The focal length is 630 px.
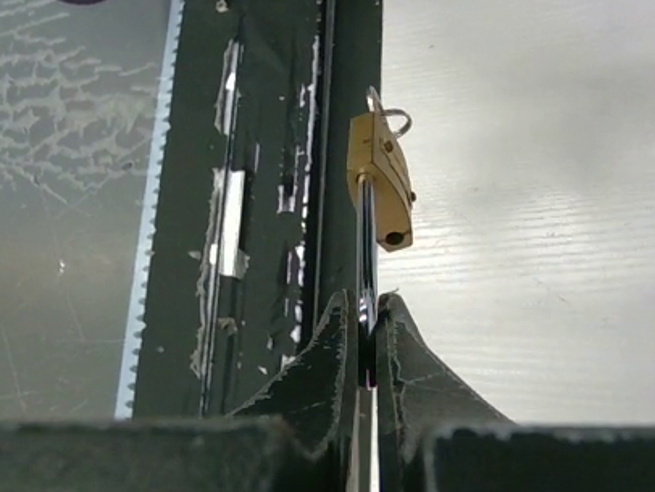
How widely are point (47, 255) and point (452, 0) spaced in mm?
332

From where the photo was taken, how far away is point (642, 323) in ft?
0.950

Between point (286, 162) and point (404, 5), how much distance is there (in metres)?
0.125

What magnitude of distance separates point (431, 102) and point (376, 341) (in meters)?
0.283

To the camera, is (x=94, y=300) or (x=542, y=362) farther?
(x=94, y=300)

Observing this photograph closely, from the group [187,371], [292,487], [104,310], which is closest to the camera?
[292,487]

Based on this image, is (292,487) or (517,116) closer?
(292,487)

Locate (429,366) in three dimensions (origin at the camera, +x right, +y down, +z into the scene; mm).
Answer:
(16, 19, 97)

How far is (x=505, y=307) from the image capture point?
0.320 metres

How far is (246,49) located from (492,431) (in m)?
0.434

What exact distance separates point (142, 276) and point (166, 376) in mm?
71

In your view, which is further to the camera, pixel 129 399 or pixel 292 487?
pixel 129 399

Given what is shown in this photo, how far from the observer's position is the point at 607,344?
29.4cm

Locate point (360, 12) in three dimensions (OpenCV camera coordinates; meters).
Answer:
(0.022, -0.154, 0.410)

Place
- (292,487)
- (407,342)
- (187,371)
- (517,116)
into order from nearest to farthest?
(292,487) < (407,342) < (517,116) < (187,371)

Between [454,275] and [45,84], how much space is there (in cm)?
37.6

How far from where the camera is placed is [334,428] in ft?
0.239

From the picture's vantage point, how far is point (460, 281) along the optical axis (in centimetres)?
33.5

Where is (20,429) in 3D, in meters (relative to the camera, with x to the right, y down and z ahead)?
(-0.017, 0.010, 0.036)

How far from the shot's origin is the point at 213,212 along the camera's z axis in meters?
0.413

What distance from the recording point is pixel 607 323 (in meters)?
0.297

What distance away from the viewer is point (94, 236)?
0.454 metres

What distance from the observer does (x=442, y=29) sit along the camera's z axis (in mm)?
379
